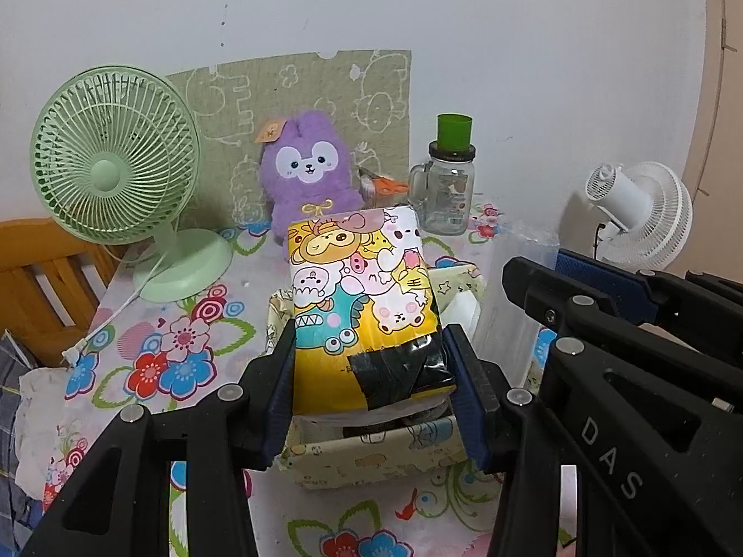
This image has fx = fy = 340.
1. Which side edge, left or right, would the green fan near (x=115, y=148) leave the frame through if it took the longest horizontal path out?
Right
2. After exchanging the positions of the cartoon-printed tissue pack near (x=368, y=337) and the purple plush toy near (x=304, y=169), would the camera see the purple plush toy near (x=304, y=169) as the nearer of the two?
Yes
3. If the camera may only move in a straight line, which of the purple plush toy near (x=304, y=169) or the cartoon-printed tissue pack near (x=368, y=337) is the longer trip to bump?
The purple plush toy
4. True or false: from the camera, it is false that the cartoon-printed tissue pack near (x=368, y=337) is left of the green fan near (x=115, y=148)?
True
